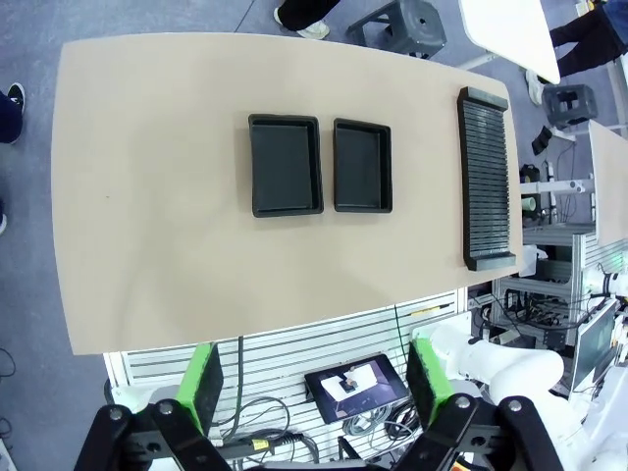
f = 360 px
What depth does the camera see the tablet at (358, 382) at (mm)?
about 858 millimetres
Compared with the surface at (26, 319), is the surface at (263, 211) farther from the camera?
no
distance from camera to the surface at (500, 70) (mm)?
about 2226 millimetres
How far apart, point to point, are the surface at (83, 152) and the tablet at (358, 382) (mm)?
about 813 millimetres
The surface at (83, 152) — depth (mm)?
about 522 millimetres
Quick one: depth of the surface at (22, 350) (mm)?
about 1117 millimetres
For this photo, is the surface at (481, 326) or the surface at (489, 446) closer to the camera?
the surface at (489, 446)
